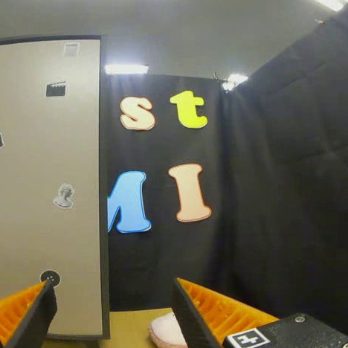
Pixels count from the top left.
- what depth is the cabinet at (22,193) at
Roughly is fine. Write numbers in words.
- Thirty-nine centimetres
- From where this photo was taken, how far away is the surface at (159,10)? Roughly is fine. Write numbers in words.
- One hundred ninety-two centimetres
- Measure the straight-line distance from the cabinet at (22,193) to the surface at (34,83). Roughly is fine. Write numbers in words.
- Twenty-eight centimetres
